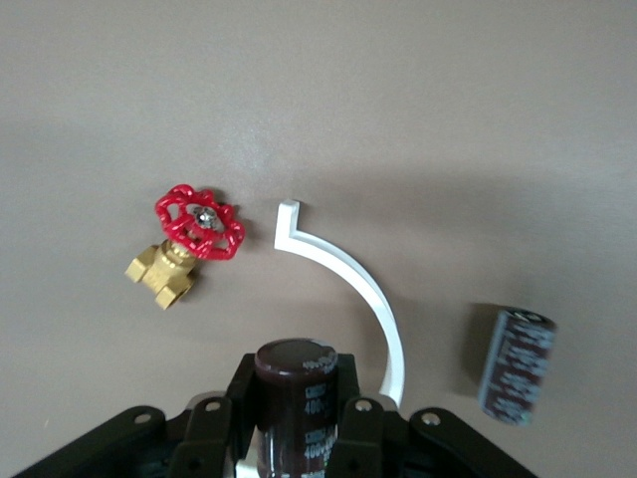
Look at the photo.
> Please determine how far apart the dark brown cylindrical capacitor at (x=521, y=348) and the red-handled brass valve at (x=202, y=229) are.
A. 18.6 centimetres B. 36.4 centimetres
A.
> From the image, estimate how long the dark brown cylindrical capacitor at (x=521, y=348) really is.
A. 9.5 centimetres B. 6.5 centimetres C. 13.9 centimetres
B.
